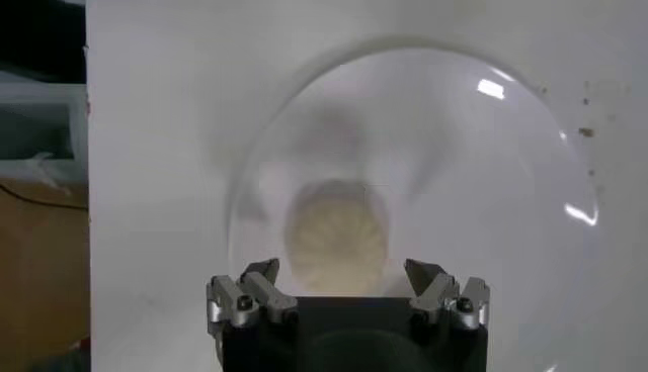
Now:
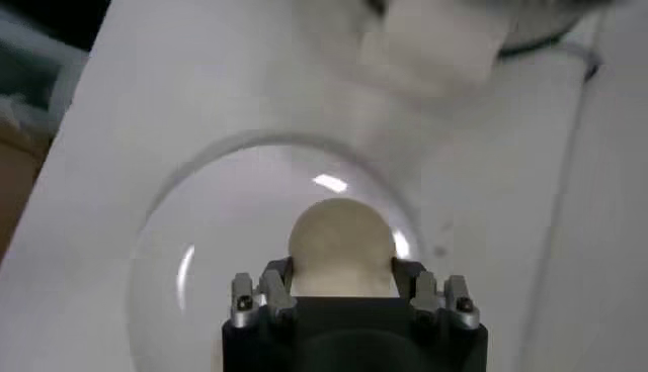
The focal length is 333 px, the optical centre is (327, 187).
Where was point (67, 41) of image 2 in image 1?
[65, 82]
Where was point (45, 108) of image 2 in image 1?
[71, 158]
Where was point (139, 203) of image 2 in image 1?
[212, 198]
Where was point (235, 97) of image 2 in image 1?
[274, 27]
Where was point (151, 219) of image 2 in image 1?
[235, 211]
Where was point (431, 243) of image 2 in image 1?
[576, 125]
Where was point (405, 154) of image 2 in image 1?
[507, 23]
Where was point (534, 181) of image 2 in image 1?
out of view
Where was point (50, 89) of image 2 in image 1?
[68, 137]
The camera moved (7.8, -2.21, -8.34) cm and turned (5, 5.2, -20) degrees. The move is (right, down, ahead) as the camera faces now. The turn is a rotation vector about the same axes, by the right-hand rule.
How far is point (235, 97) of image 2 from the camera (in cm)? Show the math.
Match in image 1: (274, 27)
Lens distortion: small
With the camera's turn undone = (274, 27) rotated by (-5, -5.2, 20) degrees = (298, 46)
Shift in x = 298 - 235 = 63 px
Pixels from centre = 298 - 327 = -29 px
Depth = (focal length · move right - pixels from centre · move ahead) / shift = (333 · 7.8 - (-29) · (-8.34)) / 63 = (2597.4 - 241.86) / 63 = 2355.54 / 63 = 37.4 cm
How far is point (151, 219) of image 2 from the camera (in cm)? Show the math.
Match in image 1: (235, 211)
Lens distortion: small
With the camera's turn undone = (235, 211) rotated by (-5, -5.2, 20) degrees = (194, 201)
Shift in x = 194 - 151 = 43 px
Pixels from centre = 194 - 327 = -133 px
Depth = (focal length · move right - pixels from centre · move ahead) / shift = (333 · 7.8 - (-133) · (-8.34)) / 43 = (2597.4 - 1109.22) / 43 = 1488.18 / 43 = 34.6 cm
